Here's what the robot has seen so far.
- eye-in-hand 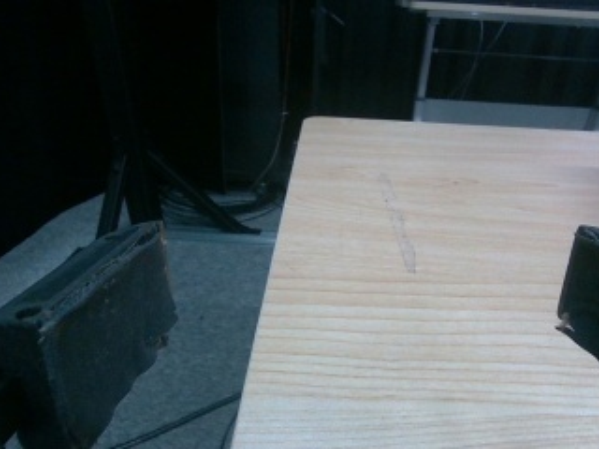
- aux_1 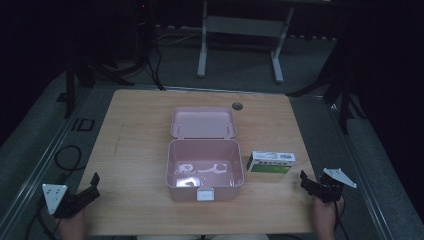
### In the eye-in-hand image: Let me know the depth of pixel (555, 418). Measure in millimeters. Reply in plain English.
146 mm, roughly.

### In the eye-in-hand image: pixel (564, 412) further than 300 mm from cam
no

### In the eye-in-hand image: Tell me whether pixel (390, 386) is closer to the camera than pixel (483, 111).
yes

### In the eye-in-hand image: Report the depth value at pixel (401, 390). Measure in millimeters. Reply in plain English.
Looks like 158 mm.

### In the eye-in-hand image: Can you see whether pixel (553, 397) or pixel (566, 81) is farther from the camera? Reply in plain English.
Probably pixel (566, 81).

